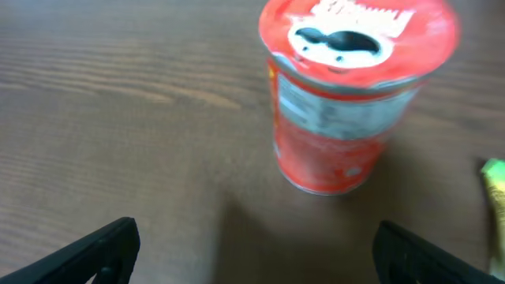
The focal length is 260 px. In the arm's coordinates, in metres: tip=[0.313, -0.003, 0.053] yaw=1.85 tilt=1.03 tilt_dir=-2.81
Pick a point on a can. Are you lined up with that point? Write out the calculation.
Can: pixel (358, 50)
Spot straight below the gripper: (262, 260)
Error right in the image ≈ 0.042 m
Error up in the image ≈ 0.056 m
Image right, in the arm's axes = (cos(yaw), sin(yaw)) = (cos(1.85), sin(1.85)) = (-0.276, 0.961)
Image up, in the arm's axes = (-sin(yaw), cos(yaw)) = (-0.961, -0.276)
Move = error right × image right + error up × image up = 0.042 × (-0.276, 0.961) + 0.056 × (-0.961, -0.276) = (-0.065, 0.025) m
Goal = tip + move = (0.313, -0.003) + (-0.065, 0.025) = (0.248, 0.022) m
Distance to move = √((-0.065)² + 0.025²) = 0.070 m
Lined up (within 0.02 m)? 0.070 ≥ 0.02, so no
